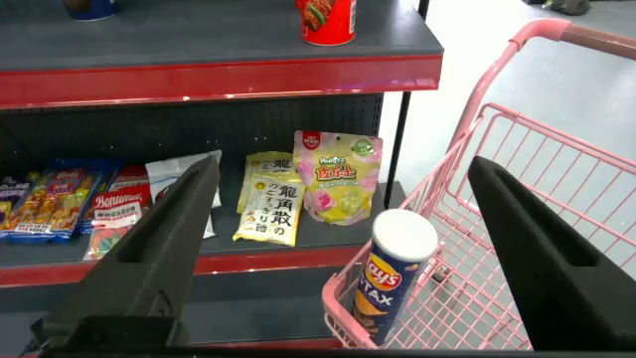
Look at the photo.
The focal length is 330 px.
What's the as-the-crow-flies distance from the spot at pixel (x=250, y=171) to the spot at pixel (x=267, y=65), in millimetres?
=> 461 mm.
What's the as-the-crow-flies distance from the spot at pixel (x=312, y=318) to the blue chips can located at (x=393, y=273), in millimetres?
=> 742 mm.
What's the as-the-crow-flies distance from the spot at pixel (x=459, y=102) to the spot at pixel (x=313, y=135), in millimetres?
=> 1769 mm.
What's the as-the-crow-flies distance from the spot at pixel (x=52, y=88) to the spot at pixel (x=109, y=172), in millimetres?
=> 501 mm.
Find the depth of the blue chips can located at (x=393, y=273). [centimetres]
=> 32.7 cm.
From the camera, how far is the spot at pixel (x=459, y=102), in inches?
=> 82.2 in.
